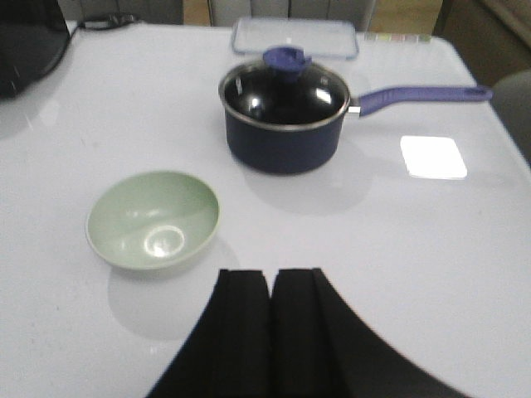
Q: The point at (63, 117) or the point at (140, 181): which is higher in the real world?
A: The point at (140, 181)
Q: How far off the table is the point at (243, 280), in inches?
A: 11.3in
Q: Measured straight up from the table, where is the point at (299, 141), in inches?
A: 2.6in
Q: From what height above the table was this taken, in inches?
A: 14.9in
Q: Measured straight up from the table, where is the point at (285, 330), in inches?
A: 11.6in
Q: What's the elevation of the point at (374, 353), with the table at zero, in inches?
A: 11.9in
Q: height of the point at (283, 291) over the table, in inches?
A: 11.3in
